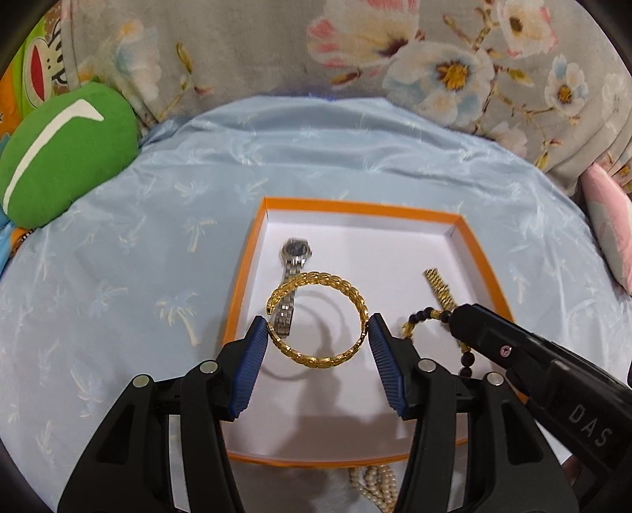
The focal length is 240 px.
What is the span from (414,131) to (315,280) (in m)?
0.312

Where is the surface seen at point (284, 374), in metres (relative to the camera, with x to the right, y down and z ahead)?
(-0.020, 0.076, 0.143)

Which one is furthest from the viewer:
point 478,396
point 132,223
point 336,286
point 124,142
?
point 124,142

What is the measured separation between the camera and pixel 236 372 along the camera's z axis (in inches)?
2.95

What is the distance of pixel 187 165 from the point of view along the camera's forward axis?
0.299 meters

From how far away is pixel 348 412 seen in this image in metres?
0.128

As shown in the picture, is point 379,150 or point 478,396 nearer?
point 478,396

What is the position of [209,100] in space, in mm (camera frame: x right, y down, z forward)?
(-197, -289, 352)

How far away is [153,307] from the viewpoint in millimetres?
164

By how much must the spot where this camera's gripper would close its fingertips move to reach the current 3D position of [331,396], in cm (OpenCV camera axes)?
(1.0, 5.4, 0.4)

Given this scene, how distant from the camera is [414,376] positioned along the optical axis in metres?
0.072

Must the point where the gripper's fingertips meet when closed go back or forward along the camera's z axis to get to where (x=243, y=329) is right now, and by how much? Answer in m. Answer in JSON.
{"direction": "forward", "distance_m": 0.025}

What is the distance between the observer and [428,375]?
2.72 inches

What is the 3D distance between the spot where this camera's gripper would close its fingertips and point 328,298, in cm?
5.4

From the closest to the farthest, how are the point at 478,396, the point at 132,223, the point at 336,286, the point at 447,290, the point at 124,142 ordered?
the point at 478,396 < the point at 336,286 < the point at 447,290 < the point at 132,223 < the point at 124,142

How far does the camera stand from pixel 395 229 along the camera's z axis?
23.8 centimetres

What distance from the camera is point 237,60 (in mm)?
296

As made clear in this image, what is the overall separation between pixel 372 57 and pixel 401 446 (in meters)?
0.488

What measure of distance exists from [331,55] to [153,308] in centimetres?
42.7

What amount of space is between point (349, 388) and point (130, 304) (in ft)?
0.617

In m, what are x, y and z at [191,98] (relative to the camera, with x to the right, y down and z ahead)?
(-0.237, -0.301, 0.344)

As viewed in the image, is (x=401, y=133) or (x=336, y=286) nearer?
(x=336, y=286)

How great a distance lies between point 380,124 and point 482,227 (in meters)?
0.210

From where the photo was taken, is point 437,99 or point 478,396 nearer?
point 478,396

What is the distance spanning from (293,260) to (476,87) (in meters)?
0.468

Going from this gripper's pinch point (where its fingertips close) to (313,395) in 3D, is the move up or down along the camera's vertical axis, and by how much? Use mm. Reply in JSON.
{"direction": "down", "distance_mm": 53}

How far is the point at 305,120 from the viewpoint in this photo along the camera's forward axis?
13.01 inches
